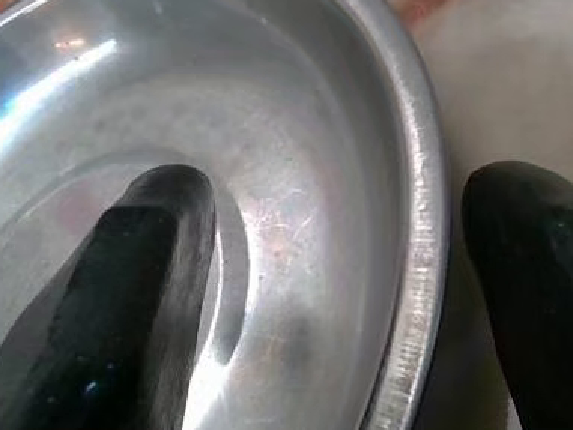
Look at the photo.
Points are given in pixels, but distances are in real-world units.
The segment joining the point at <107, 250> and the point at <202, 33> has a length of 11.7 cm.
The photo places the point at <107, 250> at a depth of 6.9 cm.
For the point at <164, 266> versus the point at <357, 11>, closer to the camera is the point at <164, 266>.
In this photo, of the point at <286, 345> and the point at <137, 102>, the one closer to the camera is the point at <286, 345>.
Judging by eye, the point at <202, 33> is 17.2 cm from the camera.
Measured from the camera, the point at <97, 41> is 18.9 cm away.
